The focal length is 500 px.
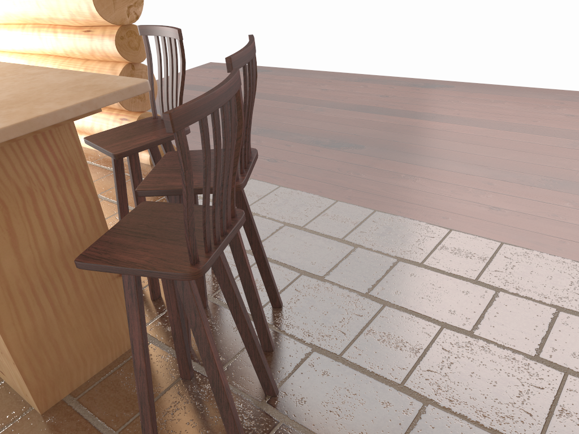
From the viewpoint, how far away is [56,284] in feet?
6.63

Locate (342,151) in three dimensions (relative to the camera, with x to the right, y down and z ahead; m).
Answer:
(0.45, -0.56, 4.27)

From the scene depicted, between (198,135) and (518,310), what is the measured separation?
353cm

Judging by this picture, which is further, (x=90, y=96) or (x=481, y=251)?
(x=481, y=251)

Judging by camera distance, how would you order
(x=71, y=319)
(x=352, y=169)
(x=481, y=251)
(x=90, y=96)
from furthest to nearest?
(x=352, y=169) → (x=481, y=251) → (x=71, y=319) → (x=90, y=96)

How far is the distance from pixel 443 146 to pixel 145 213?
303 centimetres

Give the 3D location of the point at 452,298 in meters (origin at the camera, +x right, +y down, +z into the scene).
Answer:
(0.81, 0.40, 2.48)

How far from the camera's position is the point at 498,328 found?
2.27 meters

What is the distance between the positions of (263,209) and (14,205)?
186 centimetres

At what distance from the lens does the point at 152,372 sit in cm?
225

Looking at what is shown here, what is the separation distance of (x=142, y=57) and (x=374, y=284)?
8.92ft

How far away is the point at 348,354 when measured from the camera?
7.31 ft

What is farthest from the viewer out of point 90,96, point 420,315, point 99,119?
point 99,119

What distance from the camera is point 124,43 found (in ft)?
12.8

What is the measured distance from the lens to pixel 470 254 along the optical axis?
2791 millimetres

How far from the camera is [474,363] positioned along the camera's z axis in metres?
2.11

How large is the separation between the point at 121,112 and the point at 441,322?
3.30 m

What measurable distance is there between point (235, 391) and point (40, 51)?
13.1 feet

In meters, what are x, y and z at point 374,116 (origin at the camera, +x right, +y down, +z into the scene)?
(0.84, -1.00, 4.98)

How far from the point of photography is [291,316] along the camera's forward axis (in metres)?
2.48

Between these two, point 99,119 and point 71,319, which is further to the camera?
point 99,119

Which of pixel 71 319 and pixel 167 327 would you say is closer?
pixel 71 319

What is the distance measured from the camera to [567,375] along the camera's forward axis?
2005mm
